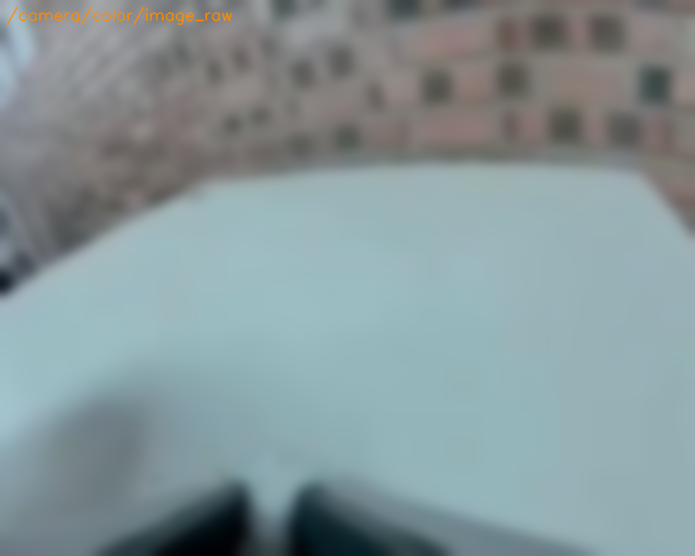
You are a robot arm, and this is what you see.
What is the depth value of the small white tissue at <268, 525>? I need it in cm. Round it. 9
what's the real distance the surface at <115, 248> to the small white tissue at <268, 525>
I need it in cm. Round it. 49
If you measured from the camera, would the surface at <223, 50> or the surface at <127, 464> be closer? surface at <127, 464>
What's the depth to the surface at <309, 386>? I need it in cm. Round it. 16
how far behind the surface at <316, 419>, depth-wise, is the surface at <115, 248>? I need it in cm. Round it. 29
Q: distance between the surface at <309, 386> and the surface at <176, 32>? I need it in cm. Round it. 76
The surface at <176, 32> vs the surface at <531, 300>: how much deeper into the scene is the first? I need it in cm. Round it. 36
